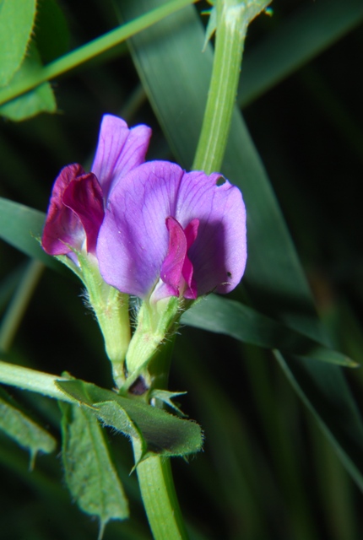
Input: What is the distance between the green calyx near (105, 311) and the purple flower near (172, 234), measured point to point, in m? A rough figure will do.
Output: 0.01
Input: Not the pixel distance, the real one: how far is the vetch flower near (87, 221) from the pointed leaflet near (138, 420), in m? A rough figure will do.
Output: 0.02
Input: How far is the vetch flower near (87, 221) from me, looking through this camera, in m? A rough figure will do.
Output: 0.08
